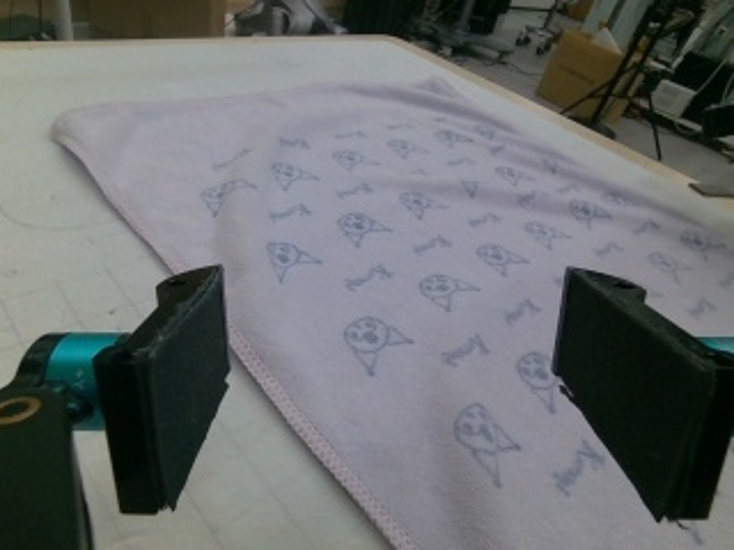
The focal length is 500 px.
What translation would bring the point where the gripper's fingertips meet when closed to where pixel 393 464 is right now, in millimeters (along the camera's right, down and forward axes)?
(4, 56, 54)

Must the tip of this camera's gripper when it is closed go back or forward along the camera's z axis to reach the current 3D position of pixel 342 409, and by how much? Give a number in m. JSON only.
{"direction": "forward", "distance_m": 0.067}

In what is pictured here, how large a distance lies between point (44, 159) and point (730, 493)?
0.345m

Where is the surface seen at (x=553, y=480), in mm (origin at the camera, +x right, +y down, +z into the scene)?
(66, 73, 179)

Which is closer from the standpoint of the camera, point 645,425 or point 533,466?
point 645,425

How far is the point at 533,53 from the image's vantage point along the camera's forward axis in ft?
11.878

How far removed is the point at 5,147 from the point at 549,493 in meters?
0.303

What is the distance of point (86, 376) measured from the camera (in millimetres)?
71

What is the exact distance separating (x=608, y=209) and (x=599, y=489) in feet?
0.806

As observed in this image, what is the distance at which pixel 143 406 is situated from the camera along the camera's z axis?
0.066 metres

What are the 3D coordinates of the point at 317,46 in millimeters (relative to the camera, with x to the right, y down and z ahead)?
(-53, -242, 525)

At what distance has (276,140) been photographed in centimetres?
33.1

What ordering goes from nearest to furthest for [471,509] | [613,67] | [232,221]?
[471,509]
[232,221]
[613,67]

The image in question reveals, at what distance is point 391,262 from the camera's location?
0.842 ft

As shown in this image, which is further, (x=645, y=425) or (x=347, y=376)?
(x=347, y=376)

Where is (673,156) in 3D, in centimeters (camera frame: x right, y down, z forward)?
(159.5, -61.7, 265.6)

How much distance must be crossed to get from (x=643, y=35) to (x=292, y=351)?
3029mm

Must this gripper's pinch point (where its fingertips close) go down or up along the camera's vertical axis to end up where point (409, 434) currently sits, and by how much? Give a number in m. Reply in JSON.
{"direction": "down", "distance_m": 0.050}

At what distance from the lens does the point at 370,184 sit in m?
0.314

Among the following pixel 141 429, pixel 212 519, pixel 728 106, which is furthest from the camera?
pixel 728 106

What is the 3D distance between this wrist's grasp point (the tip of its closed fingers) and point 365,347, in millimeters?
95

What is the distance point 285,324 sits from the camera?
20.5 centimetres

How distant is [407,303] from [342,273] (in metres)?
0.034

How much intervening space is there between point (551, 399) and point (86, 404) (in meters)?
0.185

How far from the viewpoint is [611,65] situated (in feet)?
8.506

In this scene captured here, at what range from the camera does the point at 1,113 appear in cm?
27.9

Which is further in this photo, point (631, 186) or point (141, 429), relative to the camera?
point (631, 186)
